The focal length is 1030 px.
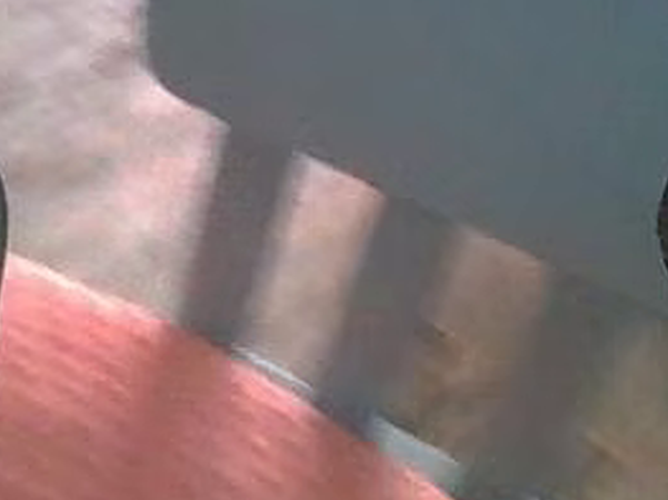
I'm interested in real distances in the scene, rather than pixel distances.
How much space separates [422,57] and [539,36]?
55 millimetres

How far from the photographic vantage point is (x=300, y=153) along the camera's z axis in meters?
0.529

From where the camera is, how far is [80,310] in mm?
573

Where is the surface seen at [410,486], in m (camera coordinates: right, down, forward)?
(0.036, 0.115, 0.540)

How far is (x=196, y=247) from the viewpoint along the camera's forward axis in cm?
58.8

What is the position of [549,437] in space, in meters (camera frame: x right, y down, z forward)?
(0.109, 0.094, 0.560)

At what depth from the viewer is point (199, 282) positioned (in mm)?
596

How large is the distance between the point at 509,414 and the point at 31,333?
254 millimetres

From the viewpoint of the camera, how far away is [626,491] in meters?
0.990

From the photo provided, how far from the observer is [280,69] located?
1.665ft

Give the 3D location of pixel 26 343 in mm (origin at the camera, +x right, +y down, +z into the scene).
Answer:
(-162, 48, 543)

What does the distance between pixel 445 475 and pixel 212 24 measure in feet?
0.925

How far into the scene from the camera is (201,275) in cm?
59.4

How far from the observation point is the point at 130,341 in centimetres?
55.9

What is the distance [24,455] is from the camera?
1.612 ft
